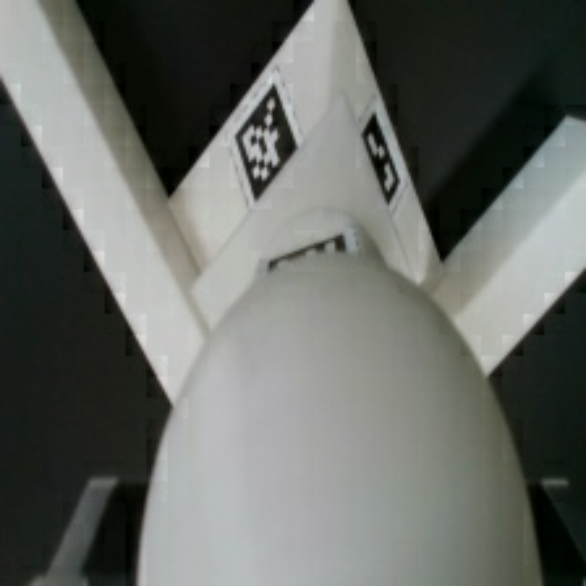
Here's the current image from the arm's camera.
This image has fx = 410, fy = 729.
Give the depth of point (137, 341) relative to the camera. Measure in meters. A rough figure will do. 0.19
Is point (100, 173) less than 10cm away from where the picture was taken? no
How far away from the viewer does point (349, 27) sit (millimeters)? 162
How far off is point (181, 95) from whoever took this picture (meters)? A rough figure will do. 0.17
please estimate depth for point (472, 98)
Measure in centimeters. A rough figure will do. 18
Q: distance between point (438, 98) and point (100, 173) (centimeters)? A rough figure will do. 14
